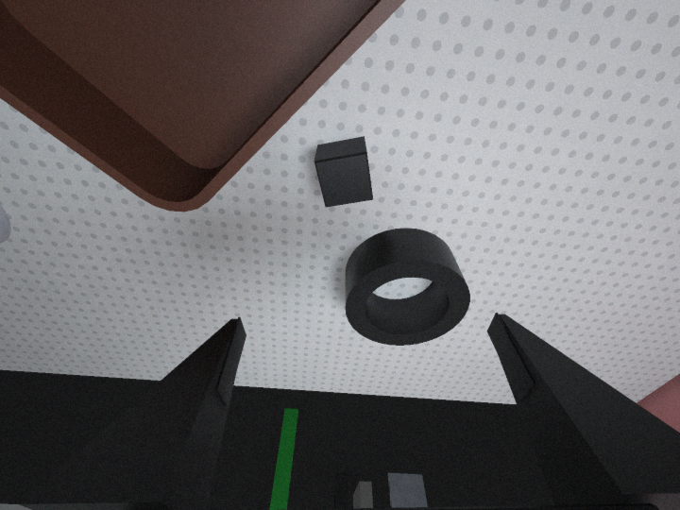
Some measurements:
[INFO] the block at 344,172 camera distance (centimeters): 20.8
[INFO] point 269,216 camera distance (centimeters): 27.2
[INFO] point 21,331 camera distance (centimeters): 37.9
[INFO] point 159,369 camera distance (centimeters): 42.9
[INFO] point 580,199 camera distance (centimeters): 25.8
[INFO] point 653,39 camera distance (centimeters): 19.0
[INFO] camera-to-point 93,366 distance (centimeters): 42.6
